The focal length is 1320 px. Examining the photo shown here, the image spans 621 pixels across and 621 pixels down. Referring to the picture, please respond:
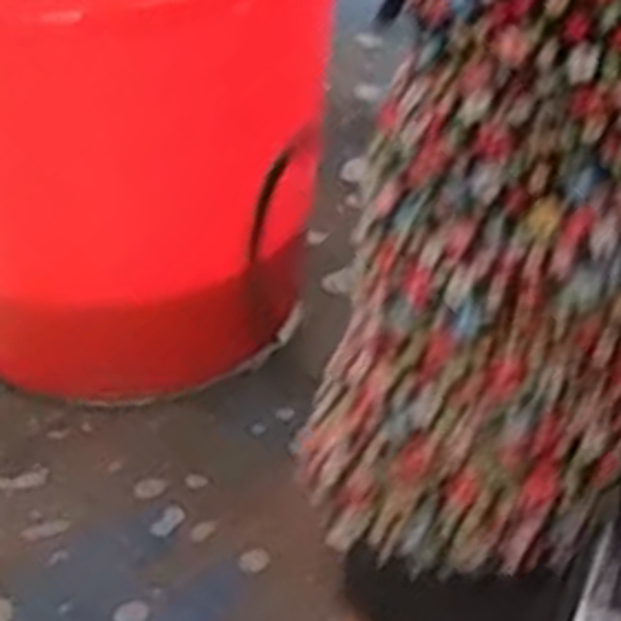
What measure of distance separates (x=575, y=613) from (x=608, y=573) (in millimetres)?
15

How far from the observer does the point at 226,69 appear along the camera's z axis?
1.992 ft

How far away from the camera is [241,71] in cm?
61.0

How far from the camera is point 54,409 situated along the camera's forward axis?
75.7 centimetres

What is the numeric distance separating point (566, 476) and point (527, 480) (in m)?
0.011

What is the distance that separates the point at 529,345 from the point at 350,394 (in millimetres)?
58

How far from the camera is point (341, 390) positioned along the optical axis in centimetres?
36.2

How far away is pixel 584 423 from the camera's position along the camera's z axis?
0.337m

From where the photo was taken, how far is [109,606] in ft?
2.158

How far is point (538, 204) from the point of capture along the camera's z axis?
31.6 centimetres

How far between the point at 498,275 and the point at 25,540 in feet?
1.447

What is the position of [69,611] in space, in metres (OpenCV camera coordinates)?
(-0.119, 0.148, 0.654)

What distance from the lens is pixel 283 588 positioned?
66.7 cm

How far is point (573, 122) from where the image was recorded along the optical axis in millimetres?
301

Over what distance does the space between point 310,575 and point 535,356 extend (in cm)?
37.5

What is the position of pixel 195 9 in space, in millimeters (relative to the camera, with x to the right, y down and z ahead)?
(-50, -132, 579)

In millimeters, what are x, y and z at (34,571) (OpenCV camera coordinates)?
(-140, 132, 673)

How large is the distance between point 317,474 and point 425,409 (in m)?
0.046
